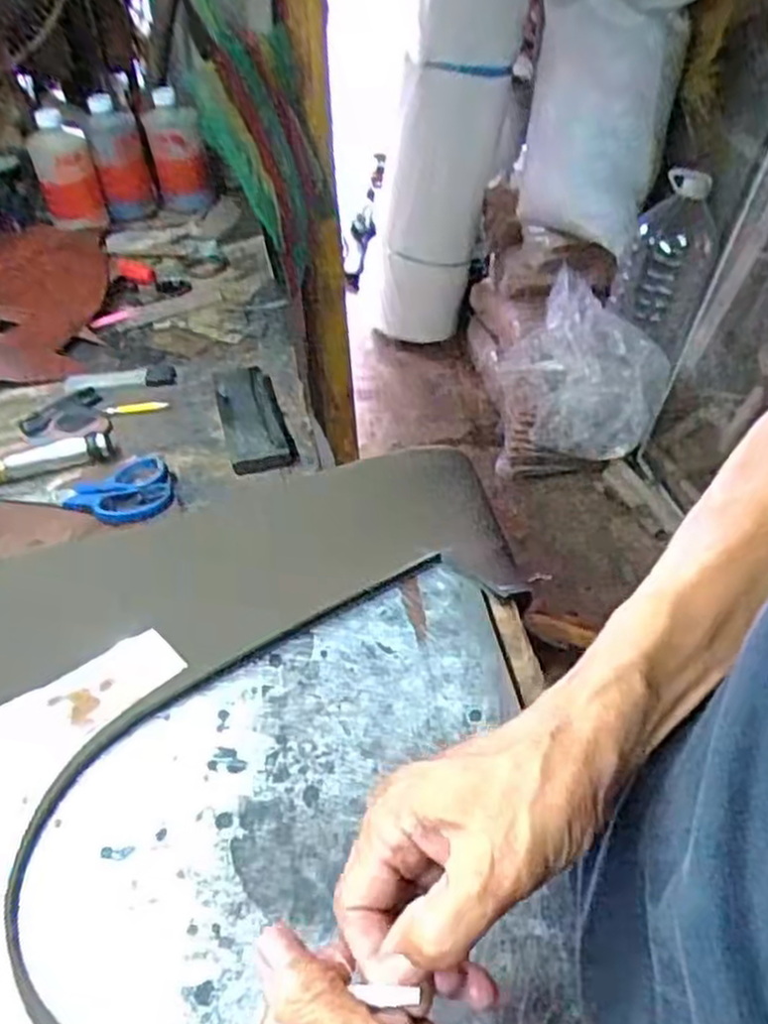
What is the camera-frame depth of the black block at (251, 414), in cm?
73.6
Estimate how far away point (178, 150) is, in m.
1.040
